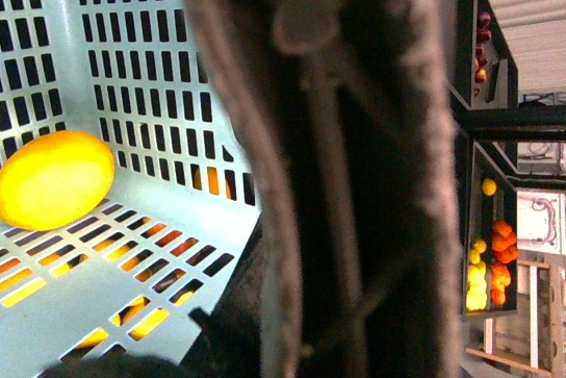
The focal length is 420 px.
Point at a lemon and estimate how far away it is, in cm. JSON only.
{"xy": [57, 177], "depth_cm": 28.7}
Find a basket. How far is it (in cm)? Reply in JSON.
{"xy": [51, 28], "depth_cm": 30.9}
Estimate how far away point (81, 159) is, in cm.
29.9
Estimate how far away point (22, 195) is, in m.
0.279
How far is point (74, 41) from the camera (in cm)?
32.0
